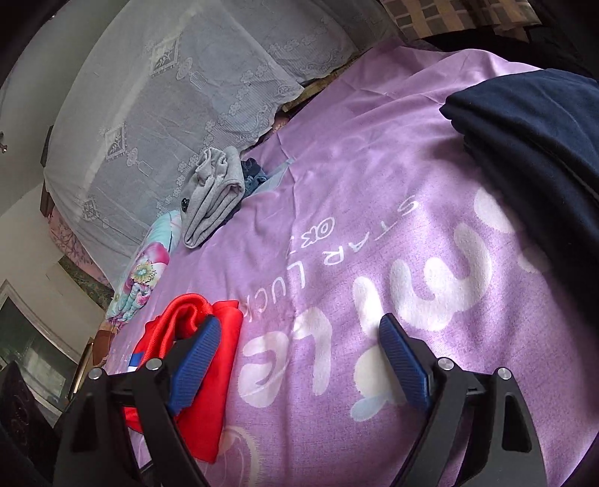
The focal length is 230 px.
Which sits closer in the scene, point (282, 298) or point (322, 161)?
point (282, 298)

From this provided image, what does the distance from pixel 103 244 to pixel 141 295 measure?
768mm

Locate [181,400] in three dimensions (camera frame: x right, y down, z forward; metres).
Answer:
(-0.045, 0.054, 0.065)

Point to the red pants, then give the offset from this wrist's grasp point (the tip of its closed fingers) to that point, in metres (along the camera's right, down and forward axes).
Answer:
[217,381], offset (-0.065, 0.059, 0.020)

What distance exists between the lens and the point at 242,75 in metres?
0.563

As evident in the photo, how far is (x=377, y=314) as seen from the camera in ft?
0.391

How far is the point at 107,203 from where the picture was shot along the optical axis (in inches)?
33.40

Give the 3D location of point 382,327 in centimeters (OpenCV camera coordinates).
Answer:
(4.0, 3.6, 10.6)

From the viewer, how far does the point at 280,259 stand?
9.06 inches

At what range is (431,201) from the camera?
138mm

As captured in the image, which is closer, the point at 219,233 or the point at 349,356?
the point at 349,356

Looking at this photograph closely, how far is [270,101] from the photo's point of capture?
620mm

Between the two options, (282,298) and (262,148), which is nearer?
(282,298)

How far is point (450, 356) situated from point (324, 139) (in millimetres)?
428

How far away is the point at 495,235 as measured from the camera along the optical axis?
8.8 centimetres

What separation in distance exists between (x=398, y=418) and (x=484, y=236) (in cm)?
9.8

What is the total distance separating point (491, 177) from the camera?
0.100m

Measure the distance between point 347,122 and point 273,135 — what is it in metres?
0.314
